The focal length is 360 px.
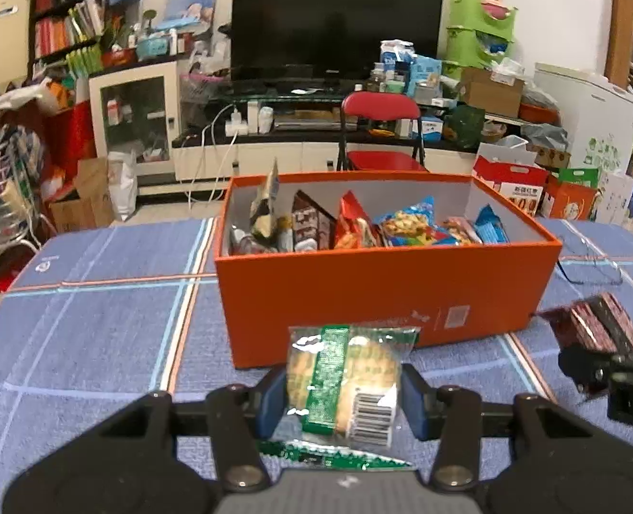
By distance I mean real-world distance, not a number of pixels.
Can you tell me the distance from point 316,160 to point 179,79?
745 millimetres

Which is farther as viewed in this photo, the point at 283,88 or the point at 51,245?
the point at 283,88

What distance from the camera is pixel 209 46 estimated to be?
1624mm

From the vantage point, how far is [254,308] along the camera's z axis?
0.808 feet

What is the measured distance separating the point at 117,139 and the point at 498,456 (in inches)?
75.27

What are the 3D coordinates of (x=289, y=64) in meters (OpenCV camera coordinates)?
(-0.153, -0.948, 1.575)

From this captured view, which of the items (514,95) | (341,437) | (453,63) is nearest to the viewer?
(341,437)

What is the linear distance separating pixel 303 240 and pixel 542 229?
220 mm

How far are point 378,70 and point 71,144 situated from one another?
4.847ft

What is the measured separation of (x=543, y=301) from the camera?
357 mm

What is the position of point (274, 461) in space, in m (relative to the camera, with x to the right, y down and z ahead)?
(-0.030, 0.133, 0.206)

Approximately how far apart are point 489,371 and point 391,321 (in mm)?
102

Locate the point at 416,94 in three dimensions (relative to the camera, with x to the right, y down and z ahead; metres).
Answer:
(0.427, -0.739, 1.439)

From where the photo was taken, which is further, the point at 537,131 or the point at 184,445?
the point at 537,131

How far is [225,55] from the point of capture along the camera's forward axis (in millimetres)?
1568

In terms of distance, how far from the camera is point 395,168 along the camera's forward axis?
1.203 m

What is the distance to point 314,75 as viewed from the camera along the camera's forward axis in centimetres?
160.7

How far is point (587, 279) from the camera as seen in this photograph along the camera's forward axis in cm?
39.9

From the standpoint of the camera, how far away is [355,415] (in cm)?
12.7

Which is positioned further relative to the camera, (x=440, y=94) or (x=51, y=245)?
(x=440, y=94)

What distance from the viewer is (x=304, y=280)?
23.9 centimetres

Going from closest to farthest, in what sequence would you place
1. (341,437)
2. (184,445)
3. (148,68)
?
(341,437)
(184,445)
(148,68)

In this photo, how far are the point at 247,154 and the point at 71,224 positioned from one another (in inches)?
31.89
